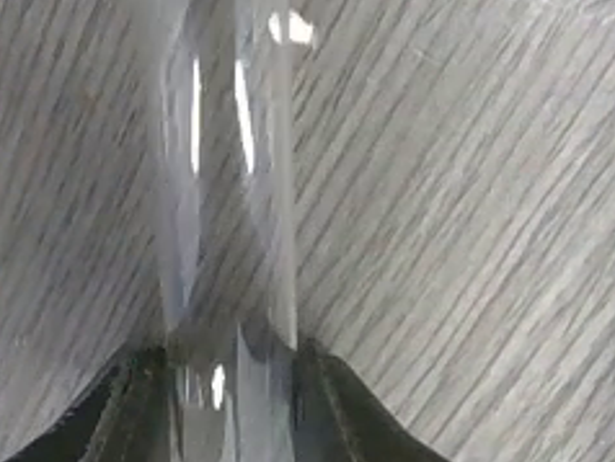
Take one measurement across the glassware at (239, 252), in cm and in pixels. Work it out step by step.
Actual span ≈ 1.9 cm
Edges: (157, 257), (294, 250)
Span in pixels = sqrt((294 - 157)^2 + (257 - 250)^2) = 137 px
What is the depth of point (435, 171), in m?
0.137
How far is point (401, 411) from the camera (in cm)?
15.6
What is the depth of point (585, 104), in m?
0.132
